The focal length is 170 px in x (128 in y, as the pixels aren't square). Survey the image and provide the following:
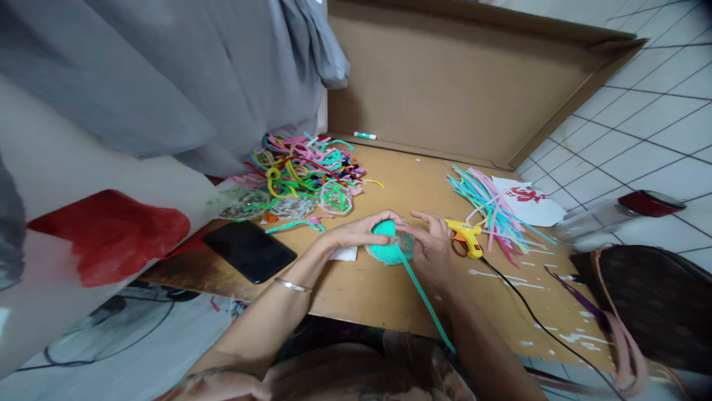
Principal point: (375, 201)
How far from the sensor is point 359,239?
27.0cm

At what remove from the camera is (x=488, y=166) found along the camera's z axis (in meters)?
0.746

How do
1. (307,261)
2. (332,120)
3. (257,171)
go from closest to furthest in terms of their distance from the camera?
(307,261), (257,171), (332,120)

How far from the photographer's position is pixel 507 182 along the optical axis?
666mm

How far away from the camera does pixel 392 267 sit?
344mm

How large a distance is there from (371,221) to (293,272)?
151 mm

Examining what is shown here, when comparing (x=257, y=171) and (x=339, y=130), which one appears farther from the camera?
(x=339, y=130)

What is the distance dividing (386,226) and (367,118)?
0.672 metres

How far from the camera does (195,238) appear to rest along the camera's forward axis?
328 millimetres

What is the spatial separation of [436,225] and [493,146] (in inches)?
29.40

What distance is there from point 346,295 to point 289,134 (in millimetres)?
549

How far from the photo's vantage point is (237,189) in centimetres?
37.7

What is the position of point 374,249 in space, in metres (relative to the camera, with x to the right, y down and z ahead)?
(-0.002, 0.109, 0.295)

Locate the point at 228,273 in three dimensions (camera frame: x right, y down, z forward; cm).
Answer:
(-25.5, 16.6, 30.0)

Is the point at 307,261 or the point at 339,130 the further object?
the point at 339,130

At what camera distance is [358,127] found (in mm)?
749

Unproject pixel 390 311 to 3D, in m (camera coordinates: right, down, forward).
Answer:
(0.024, 0.241, 0.287)

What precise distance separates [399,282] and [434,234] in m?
0.149

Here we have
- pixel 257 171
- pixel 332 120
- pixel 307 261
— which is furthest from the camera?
pixel 332 120

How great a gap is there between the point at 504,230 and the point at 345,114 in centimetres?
79.1

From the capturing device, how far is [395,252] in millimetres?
288

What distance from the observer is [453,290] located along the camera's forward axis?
24.7 centimetres
